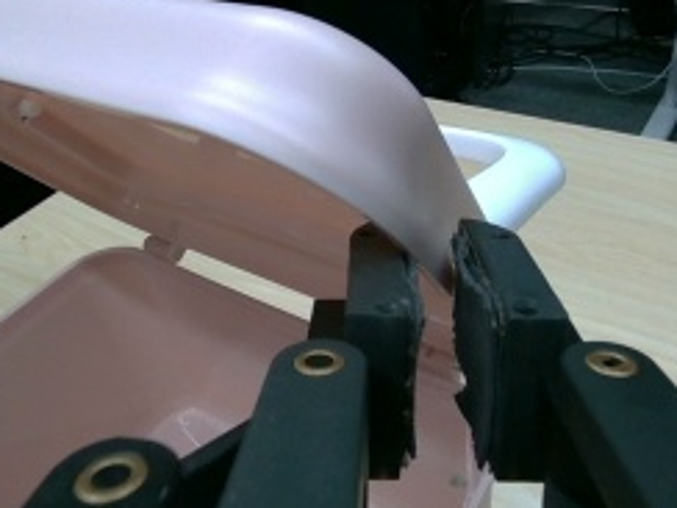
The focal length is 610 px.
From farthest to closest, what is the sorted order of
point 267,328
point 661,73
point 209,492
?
point 661,73 > point 267,328 > point 209,492

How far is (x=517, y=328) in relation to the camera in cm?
7.2

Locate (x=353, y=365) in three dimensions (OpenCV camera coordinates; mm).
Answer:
(2, 12, 68)

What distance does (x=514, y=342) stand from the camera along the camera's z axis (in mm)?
73

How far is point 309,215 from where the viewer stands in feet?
0.596

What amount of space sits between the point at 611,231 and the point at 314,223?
0.329 meters

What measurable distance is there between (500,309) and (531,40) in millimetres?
2304

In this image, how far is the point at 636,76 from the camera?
6.034 feet

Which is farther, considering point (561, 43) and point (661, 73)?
point (561, 43)

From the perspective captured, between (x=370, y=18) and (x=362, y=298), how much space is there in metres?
1.710

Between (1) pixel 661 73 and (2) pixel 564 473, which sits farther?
(1) pixel 661 73

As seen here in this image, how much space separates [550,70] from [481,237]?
2.077 metres

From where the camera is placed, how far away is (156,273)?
11.36 inches

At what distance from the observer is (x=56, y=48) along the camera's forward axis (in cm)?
9.6

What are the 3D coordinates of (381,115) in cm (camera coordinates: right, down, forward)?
(0.6, -2.0, 8.8)

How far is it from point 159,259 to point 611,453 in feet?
0.819

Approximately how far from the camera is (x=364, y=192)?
0.087 m

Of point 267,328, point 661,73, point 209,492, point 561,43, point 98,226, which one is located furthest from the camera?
point 561,43

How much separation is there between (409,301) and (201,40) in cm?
4.7

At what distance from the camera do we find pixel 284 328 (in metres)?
0.247

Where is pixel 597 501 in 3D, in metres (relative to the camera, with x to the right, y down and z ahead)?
(0.028, 0.027, 0.064)

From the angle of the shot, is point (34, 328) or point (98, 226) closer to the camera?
point (34, 328)

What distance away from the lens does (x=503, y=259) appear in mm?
88
